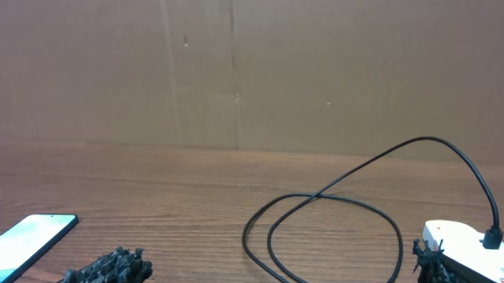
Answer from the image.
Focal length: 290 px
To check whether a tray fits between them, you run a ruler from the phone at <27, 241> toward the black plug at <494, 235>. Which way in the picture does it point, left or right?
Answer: right
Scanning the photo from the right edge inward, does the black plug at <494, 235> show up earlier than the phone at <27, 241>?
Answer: yes
